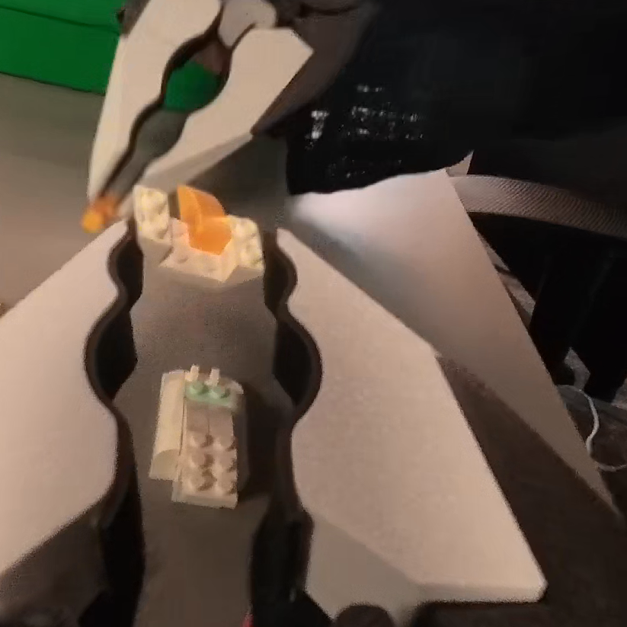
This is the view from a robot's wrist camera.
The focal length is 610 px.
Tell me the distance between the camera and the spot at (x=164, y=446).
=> Depth: 196 mm.
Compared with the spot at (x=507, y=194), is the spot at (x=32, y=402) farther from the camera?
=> No.
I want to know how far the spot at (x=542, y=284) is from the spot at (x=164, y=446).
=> Roughly 533 mm.
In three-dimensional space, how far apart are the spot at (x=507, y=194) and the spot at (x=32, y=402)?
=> Roughly 563 mm in a straight line.
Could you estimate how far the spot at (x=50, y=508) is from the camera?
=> That's 67 mm.
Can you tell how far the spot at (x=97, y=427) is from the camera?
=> It's roughly 78 mm from the lens.
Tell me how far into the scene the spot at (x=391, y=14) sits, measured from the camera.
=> The camera is 325 mm from the spot at (x=391, y=14).
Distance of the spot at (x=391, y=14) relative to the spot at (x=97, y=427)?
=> Around 308 mm.
